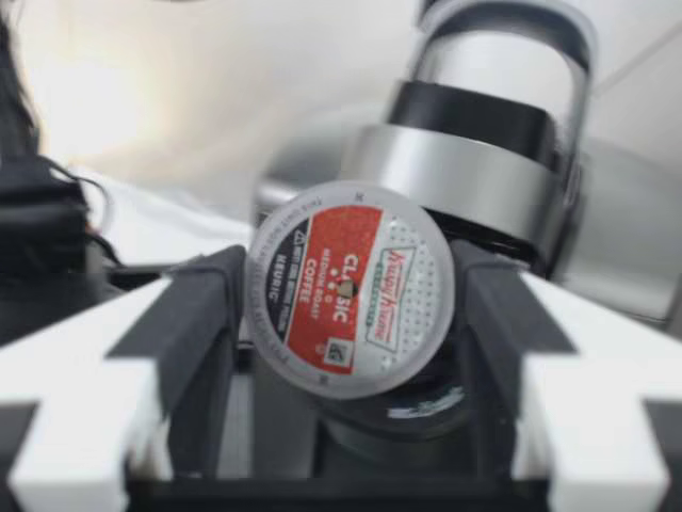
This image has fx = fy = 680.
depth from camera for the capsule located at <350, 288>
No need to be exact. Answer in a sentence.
The distance from the camera to the capsule located at <350, 288> is 12 cm.
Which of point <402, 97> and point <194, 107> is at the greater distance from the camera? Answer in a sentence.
Seen from the camera, of point <402, 97> and point <194, 107> the further one is point <194, 107>.
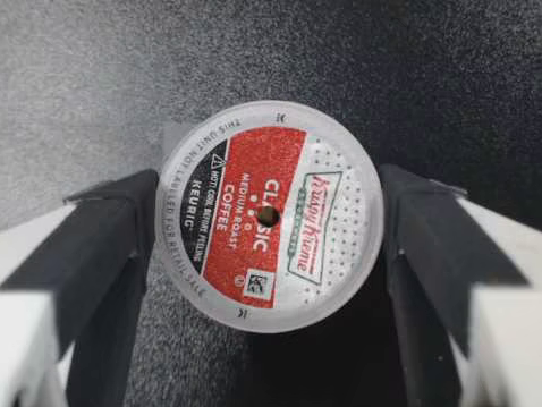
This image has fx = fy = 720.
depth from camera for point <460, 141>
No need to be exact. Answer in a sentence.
The distance from the camera to point <460, 141> is 19 cm.
